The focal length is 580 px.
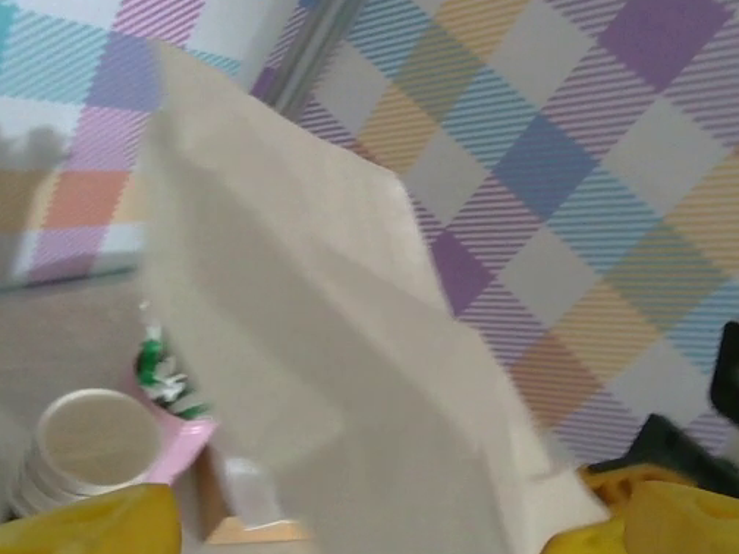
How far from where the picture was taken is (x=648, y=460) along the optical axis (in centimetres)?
21.8

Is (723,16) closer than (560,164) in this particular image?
Yes

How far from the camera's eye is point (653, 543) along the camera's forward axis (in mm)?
82

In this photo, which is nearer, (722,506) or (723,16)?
(722,506)

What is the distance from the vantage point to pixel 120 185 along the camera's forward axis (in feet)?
2.444

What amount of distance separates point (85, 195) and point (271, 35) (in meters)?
0.302

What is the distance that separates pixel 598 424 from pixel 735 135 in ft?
1.122

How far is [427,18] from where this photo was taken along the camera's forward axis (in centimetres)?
69.2

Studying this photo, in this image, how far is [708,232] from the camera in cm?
56.6

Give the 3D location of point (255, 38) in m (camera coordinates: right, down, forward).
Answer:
(-0.138, -0.290, 0.716)

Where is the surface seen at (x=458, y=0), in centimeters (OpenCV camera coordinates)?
(10.3, -31.9, 66.8)

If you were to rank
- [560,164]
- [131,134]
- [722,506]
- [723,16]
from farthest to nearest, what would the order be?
[131,134] > [560,164] > [723,16] > [722,506]

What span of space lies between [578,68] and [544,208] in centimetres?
15.3

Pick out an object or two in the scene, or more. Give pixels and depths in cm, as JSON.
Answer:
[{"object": "pink cup", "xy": [192, 441], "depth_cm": 56.2}]

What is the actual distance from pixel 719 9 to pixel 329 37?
17.40 inches

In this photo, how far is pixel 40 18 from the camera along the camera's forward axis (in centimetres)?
53.0

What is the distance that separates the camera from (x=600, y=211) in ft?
2.033

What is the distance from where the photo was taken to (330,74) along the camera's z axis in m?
0.779
